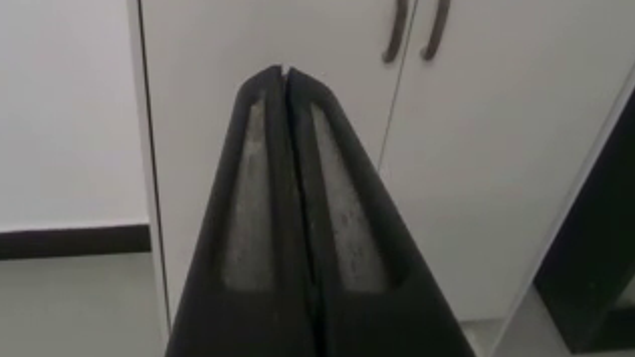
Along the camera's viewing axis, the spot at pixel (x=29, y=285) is 1004 millimeters out.
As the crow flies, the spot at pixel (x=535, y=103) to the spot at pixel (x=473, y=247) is 221 millimeters.
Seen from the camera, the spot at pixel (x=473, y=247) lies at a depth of 801 millimeters.
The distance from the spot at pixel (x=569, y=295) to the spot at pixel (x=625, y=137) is 271 millimeters.
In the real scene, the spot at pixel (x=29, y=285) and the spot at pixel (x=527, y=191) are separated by 739 millimeters, point to point.
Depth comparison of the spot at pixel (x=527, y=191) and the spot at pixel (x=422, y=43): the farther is the spot at pixel (x=527, y=191).
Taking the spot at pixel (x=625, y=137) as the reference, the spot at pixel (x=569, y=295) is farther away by 158 millimeters.
